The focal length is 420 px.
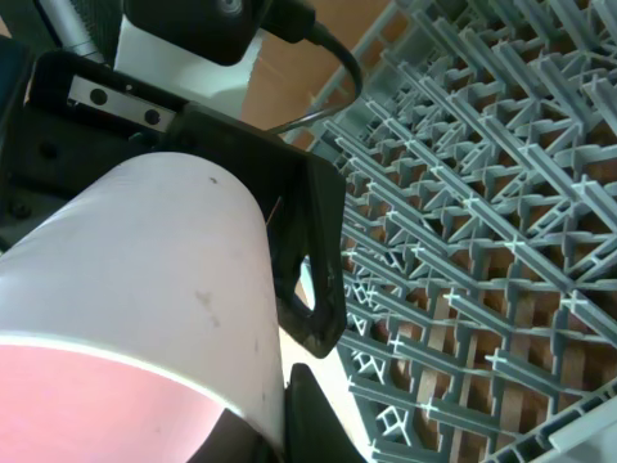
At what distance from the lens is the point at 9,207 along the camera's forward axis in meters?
0.143

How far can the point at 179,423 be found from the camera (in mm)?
102

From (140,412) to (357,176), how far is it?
46.1cm

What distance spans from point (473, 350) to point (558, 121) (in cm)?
21.5

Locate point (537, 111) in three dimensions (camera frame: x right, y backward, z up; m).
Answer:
(0.214, -0.404, 0.113)

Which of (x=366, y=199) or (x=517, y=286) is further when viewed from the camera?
(x=366, y=199)

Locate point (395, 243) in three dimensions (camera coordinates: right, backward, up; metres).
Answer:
(0.095, -0.469, -0.013)

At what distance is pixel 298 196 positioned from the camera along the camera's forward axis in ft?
0.539

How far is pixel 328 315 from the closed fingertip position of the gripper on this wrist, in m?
0.034

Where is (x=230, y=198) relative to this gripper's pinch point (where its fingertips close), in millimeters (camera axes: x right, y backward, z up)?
(-15, -23, 44)

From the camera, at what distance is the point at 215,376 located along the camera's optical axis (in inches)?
2.33

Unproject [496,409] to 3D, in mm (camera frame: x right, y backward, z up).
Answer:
(139, -319, -132)

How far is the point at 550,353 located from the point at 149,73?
323mm

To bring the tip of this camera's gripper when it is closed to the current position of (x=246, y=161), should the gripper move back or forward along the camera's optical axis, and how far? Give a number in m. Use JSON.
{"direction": "forward", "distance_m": 0.070}

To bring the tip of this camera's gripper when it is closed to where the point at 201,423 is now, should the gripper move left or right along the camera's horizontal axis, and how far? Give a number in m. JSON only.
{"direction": "left", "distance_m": 0.020}

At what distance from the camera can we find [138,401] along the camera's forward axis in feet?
0.334

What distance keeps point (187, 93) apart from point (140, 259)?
0.111m

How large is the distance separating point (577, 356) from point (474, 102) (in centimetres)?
29.3

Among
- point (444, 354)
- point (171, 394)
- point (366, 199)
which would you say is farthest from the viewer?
point (366, 199)

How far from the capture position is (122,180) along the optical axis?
0.105 m

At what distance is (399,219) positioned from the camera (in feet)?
1.316

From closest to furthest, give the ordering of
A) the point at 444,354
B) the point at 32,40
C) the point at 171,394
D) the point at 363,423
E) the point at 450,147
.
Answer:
the point at 171,394
the point at 32,40
the point at 444,354
the point at 363,423
the point at 450,147

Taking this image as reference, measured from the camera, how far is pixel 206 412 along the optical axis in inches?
4.10

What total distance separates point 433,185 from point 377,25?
23.1 cm

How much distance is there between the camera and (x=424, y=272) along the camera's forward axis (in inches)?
16.70

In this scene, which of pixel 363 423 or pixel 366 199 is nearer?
pixel 363 423

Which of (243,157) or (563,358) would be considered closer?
(243,157)
